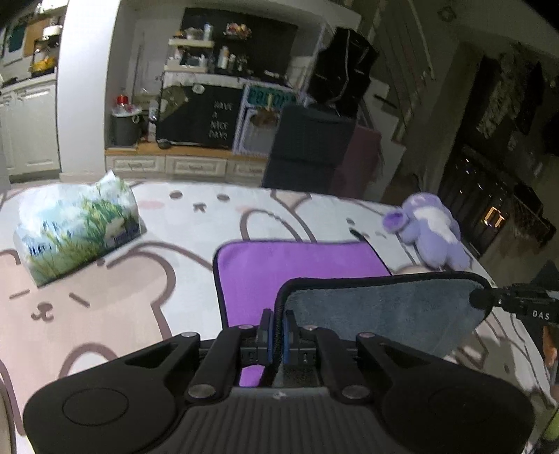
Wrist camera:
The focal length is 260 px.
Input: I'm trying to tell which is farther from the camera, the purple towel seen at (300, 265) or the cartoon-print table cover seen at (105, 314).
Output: the purple towel
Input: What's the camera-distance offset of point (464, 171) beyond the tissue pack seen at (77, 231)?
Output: about 6.7 ft
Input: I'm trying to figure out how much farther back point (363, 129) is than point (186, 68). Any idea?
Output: about 1.1 ft
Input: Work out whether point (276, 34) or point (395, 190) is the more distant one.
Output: point (395, 190)
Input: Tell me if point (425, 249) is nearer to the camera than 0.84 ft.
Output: no
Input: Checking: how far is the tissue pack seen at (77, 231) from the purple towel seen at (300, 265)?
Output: about 1.0 ft
